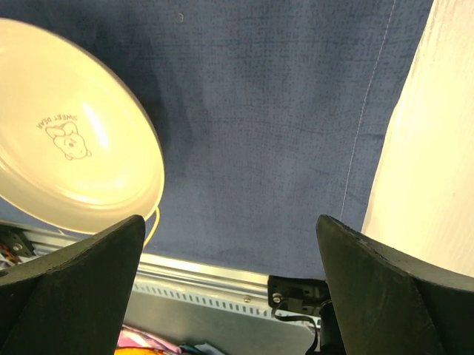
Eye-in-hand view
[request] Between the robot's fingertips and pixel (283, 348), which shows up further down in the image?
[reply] pixel (283, 348)
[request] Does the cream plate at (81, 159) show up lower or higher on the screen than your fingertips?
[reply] higher
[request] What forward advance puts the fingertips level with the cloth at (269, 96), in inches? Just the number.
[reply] 4.5
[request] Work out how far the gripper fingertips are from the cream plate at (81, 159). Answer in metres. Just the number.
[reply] 0.204
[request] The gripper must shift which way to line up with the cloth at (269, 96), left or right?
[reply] right
